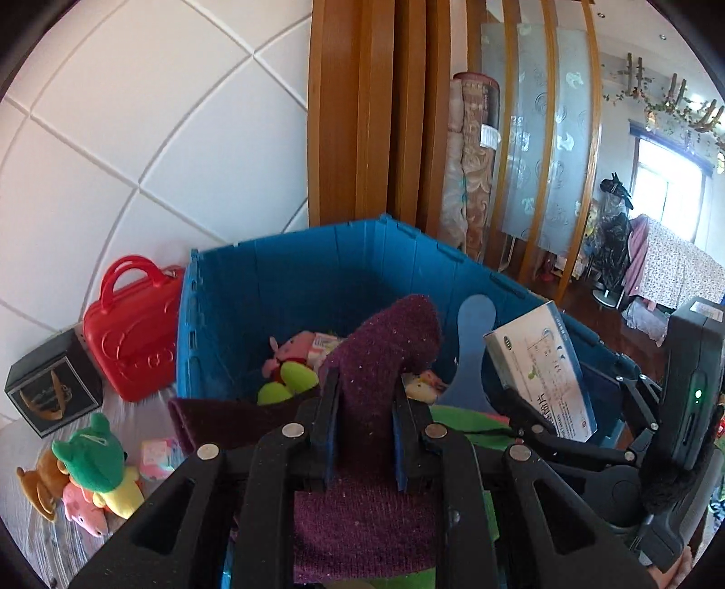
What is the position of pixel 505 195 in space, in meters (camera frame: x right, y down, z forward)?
(0.666, -0.517, 1.097)

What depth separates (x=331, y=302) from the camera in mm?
616

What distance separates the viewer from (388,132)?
24.72 inches

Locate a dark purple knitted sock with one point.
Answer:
(385, 345)

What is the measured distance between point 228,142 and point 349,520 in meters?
0.718

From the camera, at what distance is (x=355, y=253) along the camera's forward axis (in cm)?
58.8

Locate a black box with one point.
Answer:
(50,385)

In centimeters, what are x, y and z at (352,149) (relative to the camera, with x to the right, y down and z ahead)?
(-2.3, -40.7, 63.9)

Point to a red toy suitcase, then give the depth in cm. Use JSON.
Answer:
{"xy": [129, 335], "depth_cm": 41.4}

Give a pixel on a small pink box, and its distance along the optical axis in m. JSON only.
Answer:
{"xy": [157, 458], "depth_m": 0.342}

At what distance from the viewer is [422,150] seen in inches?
30.11

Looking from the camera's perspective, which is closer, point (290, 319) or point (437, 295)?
point (437, 295)

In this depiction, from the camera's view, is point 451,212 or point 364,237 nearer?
point 364,237

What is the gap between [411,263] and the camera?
47.8 centimetres

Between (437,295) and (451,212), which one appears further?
(451,212)

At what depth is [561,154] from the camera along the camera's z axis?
83.9 cm

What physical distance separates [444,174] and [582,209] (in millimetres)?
676

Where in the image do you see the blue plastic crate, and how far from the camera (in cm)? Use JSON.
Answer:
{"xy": [317, 267], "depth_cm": 56.3}

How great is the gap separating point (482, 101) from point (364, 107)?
22.26 inches

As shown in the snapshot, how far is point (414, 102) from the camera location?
0.621 metres

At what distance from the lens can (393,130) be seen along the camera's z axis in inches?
26.22

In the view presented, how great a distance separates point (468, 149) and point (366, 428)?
109.9 cm
